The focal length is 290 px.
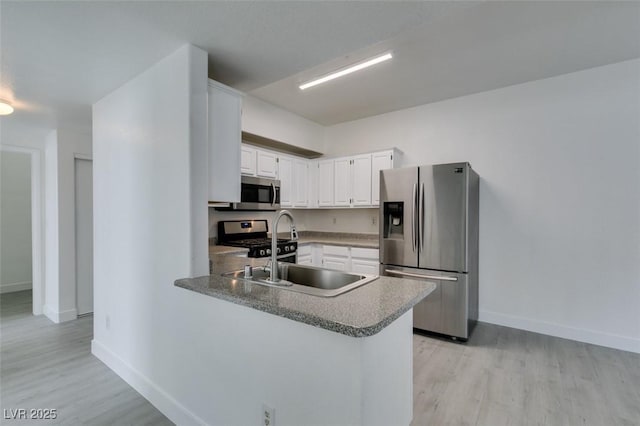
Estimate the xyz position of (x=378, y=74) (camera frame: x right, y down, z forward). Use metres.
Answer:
(0.63, -1.49, 3.11)

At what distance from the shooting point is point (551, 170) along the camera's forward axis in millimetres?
3232

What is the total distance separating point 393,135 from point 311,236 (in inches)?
84.8

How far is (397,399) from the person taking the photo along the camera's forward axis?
1.47 meters

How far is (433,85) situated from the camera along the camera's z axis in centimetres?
339

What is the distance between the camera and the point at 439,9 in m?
1.46

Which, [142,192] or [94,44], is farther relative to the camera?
[142,192]

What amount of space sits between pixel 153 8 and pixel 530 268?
13.6 ft

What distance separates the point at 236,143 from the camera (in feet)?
6.95

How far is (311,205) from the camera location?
4.69 meters

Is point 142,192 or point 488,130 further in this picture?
point 488,130

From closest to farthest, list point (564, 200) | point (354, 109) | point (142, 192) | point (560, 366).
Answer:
point (142, 192) < point (560, 366) < point (564, 200) < point (354, 109)

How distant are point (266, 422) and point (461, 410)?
1400 millimetres

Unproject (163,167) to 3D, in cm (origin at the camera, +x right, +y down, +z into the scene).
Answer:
(-107, -31, 198)

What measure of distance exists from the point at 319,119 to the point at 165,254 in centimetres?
342

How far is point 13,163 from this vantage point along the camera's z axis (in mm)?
5160

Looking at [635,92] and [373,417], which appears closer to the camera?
[373,417]

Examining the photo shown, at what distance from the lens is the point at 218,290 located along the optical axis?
1555 mm

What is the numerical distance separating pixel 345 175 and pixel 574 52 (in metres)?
2.77

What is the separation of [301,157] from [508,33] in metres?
3.10

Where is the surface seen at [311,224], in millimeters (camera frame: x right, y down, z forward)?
(-152, 205, 5160)

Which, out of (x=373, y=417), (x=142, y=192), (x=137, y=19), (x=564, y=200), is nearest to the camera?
(x=373, y=417)

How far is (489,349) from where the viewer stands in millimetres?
2857
